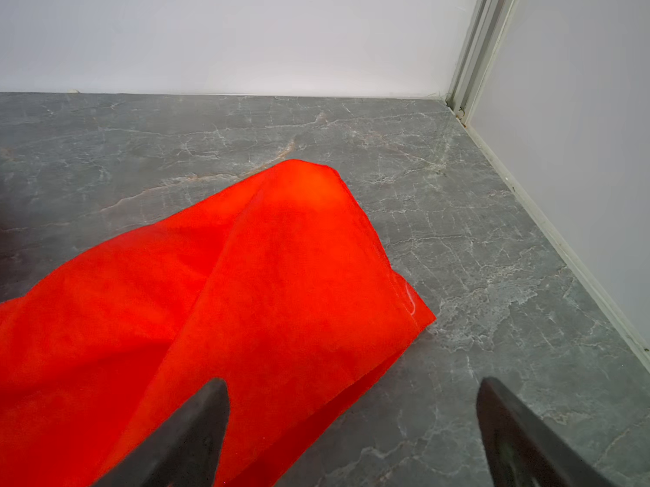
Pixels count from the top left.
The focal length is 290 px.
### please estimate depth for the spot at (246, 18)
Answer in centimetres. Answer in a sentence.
In camera coordinates, the spot at (246, 18) has a depth of 32.3 centimetres.

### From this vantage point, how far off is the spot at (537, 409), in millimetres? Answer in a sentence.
The z-distance from the camera to the spot at (537, 409) is 160 millimetres.

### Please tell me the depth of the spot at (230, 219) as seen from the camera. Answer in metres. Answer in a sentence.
In this image, the depth of the spot at (230, 219) is roughly 0.201 metres.

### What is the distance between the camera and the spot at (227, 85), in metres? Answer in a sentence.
From the lens, the spot at (227, 85) is about 0.370 metres away.

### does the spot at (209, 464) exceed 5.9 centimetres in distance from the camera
Yep.

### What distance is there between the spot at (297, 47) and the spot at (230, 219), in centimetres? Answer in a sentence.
The Euclidean distance from the spot at (297, 47) to the spot at (230, 219) measures 25.3 centimetres.

